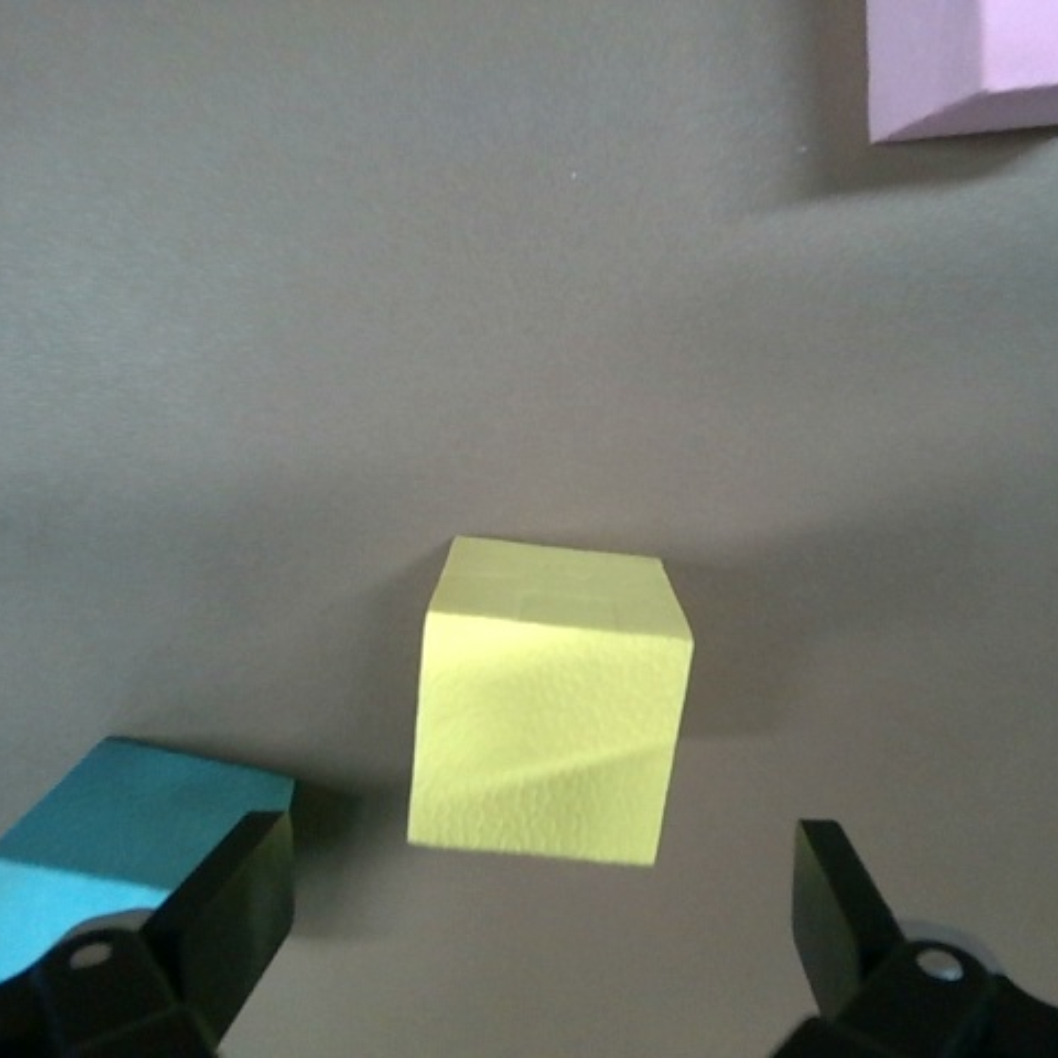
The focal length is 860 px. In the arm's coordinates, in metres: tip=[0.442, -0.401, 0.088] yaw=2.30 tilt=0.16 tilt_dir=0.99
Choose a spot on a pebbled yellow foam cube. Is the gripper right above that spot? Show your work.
Pebbled yellow foam cube: at (554, 671)
Going straight down, the gripper lands at: (547, 767)
Error right in the image ≈ 0.003 m
Error up in the image ≈ 0.024 m
Image right, in the arm's axes = (cos(yaw), sin(yaw)) = (cos(2.30), sin(2.30)) = (-0.666, 0.746)
Image up, in the arm's axes = (-sin(yaw), cos(yaw)) = (-0.746, -0.666)
Move = error right × image right + error up × image up = 0.003 × (-0.666, 0.746) + 0.024 × (-0.746, -0.666) = (-0.020, -0.014) m
Target = tip + move = (0.442, -0.401) + (-0.020, -0.014) = (0.422, -0.415) m
Length of the move = √((-0.020)² + (-0.014)²) = 0.024 m
Lined up (within 0.02 m)? 0.024 ≥ 0.02, so no
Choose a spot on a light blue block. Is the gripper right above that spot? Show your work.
Light blue block: at (137, 814)
Going straight down, the gripper lands at: (547, 767)
Error right in the image ≈ -0.113 m
Error up in the image ≈ -0.028 m
Image right, in the arm's axes = (cos(yaw), sin(yaw)) = (cos(2.30), sin(2.30)) = (-0.666, 0.746)
Image up, in the arm's axes = (-sin(yaw), cos(yaw)) = (-0.746, -0.666)
Move = error right × image right + error up × image up = -0.113 × (-0.666, 0.746) + (-0.028) × (-0.746, -0.666) = (0.096, -0.066) m
Target = tip + move = (0.442, -0.401) + (0.096, -0.066) = (0.538, -0.467) m
Length of the move = √(0.096² + (-0.066)²) = 0.116 m
Lined up (within 0.02 m)? 0.116 ≥ 0.02, so no
